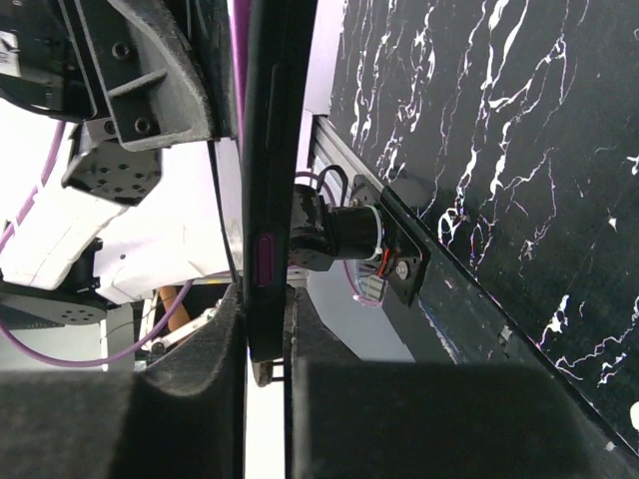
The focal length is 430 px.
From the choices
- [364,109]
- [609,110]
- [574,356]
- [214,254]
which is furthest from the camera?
[364,109]

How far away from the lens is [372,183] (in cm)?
54.0

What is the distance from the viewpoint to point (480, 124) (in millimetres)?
344

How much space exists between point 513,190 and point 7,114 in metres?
0.665

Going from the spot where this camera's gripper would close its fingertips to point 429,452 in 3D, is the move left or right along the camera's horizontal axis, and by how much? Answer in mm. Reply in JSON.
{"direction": "right", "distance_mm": 24}

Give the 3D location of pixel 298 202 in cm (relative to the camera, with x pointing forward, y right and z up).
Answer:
(45.6, -2.3, 3.9)

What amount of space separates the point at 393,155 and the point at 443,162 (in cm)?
9.7

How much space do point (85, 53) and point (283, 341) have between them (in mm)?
154

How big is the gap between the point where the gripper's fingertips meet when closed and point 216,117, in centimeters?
6.1

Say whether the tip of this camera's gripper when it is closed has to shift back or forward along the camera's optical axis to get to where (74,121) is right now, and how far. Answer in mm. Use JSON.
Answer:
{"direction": "forward", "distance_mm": 116}

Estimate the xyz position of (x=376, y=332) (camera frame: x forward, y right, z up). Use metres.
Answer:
(0.536, 0.070, -0.115)

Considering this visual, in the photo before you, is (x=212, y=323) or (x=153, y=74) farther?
(x=153, y=74)

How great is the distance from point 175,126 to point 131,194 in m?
0.189

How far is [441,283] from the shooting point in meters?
0.405

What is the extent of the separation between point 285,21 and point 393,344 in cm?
45.4

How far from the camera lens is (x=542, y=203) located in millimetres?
287

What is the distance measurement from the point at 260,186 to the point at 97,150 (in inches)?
9.02

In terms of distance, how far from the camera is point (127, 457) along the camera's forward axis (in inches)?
1.45

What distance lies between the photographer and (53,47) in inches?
8.91

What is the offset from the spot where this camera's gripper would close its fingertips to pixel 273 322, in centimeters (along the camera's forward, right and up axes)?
(-2.9, 0.4, -0.4)

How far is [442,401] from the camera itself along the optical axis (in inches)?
1.30

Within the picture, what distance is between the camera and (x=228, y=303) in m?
0.120

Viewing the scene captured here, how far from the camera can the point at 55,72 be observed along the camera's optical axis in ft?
0.778

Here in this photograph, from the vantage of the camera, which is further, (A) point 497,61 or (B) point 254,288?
(A) point 497,61

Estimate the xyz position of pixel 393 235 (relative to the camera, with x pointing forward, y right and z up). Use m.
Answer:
(0.475, 0.080, 0.005)

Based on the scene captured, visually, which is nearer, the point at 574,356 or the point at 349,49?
the point at 574,356

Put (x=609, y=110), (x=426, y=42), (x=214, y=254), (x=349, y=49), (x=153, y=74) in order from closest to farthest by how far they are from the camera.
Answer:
(x=153, y=74)
(x=609, y=110)
(x=426, y=42)
(x=214, y=254)
(x=349, y=49)
